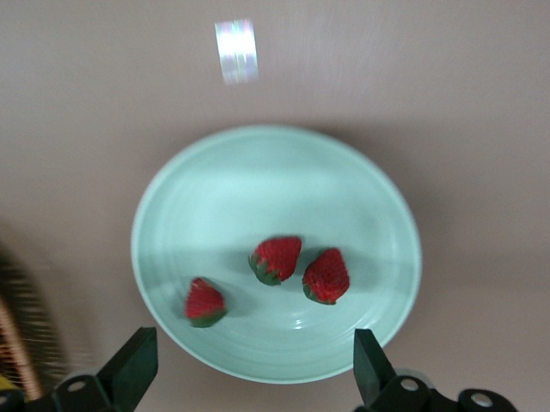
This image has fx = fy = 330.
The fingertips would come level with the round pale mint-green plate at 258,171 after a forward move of 0.068 m.
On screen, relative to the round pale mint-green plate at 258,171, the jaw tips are lower.
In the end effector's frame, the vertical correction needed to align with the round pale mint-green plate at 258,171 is 0.083 m up.
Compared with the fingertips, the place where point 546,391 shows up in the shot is lower.
